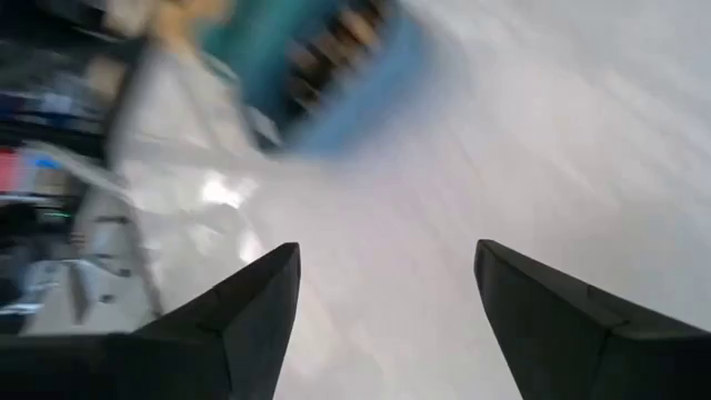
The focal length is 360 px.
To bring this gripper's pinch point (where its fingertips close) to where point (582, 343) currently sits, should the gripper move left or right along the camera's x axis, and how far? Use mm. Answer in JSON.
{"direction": "right", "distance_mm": 31}

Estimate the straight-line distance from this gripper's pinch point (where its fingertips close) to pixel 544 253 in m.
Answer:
0.155

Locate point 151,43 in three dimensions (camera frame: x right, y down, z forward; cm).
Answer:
(-33.1, -25.6, 58.8)

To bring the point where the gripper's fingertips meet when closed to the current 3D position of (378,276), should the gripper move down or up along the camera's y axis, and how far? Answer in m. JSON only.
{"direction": "down", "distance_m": 0.044}

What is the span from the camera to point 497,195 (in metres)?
0.240

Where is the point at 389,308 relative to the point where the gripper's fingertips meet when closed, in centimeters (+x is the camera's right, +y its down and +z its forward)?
(1.9, 6.8, 17.6)

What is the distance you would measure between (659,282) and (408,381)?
173mm

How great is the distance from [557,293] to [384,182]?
0.752ft

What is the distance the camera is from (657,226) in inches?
7.37

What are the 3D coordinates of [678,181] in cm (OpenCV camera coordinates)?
(16.8, -0.9, 18.3)

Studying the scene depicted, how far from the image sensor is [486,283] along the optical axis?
0.323ft

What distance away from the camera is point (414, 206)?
0.278 metres

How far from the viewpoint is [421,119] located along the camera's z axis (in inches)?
10.99

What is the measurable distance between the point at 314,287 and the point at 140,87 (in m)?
0.528

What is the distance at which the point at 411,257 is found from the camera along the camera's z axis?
0.276 m

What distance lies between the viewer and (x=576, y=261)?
0.685ft

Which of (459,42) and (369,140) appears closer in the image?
(459,42)

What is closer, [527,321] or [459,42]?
[527,321]

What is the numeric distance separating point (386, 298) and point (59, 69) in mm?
586

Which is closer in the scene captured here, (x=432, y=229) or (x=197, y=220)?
(x=432, y=229)

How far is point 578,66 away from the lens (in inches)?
8.44

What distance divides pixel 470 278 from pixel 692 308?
11.2 centimetres

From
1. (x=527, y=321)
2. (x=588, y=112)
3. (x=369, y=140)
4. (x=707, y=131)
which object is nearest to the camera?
(x=527, y=321)

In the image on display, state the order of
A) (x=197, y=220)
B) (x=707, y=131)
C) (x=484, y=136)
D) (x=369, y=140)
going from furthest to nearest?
1. (x=197, y=220)
2. (x=369, y=140)
3. (x=484, y=136)
4. (x=707, y=131)

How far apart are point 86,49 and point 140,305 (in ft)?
1.325

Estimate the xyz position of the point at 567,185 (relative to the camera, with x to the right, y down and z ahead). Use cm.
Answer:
(12.9, -0.8, 21.4)

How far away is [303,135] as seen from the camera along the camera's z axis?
0.912ft
